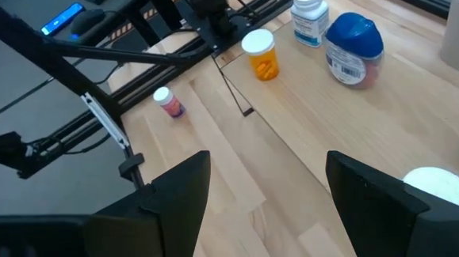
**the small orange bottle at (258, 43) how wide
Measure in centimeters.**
4 cm

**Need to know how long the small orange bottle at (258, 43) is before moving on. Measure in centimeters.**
7 cm

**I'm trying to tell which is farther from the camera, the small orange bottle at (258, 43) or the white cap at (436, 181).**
the small orange bottle

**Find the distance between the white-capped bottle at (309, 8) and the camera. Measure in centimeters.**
36 cm

